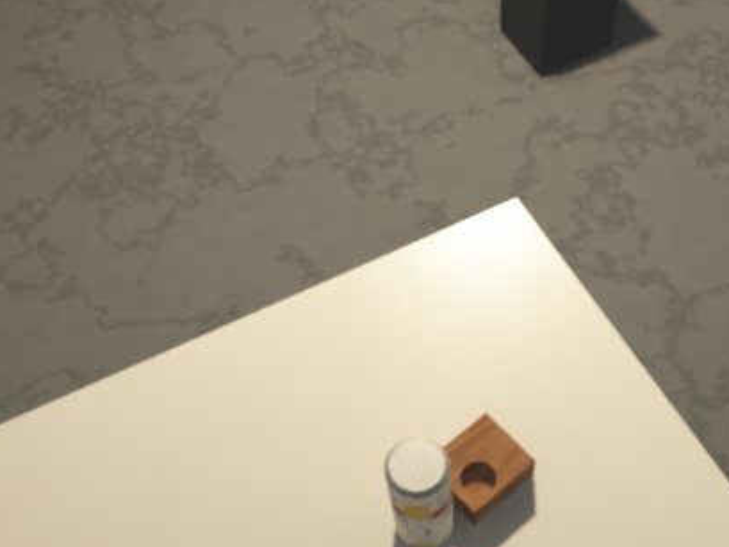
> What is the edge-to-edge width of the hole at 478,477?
0.033 metres.
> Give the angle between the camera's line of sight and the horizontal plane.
54°.
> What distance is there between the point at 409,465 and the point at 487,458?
0.130 metres.
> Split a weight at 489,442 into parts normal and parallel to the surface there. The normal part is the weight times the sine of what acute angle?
90°.
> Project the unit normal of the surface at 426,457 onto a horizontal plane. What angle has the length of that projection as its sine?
0°.
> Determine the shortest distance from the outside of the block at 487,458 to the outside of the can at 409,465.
0.006 metres.
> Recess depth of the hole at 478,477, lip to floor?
0.013 metres.
